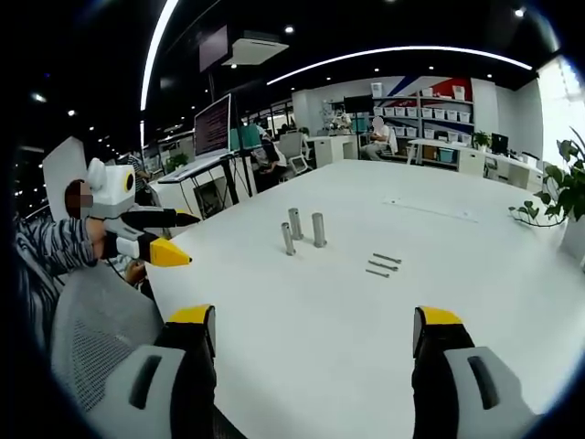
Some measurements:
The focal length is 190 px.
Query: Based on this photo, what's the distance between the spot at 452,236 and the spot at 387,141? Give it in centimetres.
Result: roughly 430.5 centimetres
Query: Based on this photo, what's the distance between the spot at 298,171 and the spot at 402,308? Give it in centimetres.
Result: roughly 262.4 centimetres
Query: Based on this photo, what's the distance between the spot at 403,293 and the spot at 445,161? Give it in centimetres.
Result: roughly 482.8 centimetres
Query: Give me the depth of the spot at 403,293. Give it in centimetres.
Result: roughly 23.7 centimetres
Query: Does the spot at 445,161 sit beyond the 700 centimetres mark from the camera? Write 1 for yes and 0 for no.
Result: 0
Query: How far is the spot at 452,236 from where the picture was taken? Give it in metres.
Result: roughly 0.325 metres
